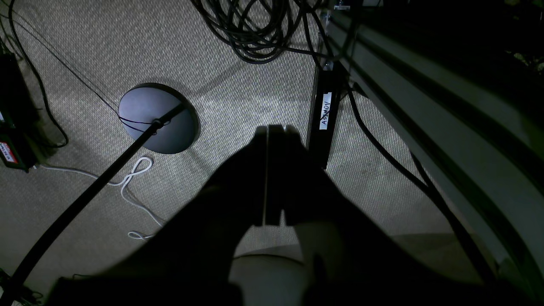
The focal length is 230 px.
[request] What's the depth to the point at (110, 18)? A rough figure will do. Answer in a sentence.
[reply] The point at (110, 18) appears at a camera distance of 33 cm.
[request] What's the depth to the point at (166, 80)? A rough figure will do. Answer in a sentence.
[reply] The point at (166, 80) appears at a camera distance of 37 cm.
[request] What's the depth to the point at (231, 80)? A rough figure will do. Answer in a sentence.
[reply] The point at (231, 80) appears at a camera distance of 36 cm.
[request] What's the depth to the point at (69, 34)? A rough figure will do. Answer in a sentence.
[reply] The point at (69, 34) appears at a camera distance of 35 cm.
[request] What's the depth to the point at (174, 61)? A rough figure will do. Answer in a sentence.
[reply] The point at (174, 61) appears at a camera distance of 35 cm.
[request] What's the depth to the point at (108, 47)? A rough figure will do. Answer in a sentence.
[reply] The point at (108, 47) appears at a camera distance of 35 cm.
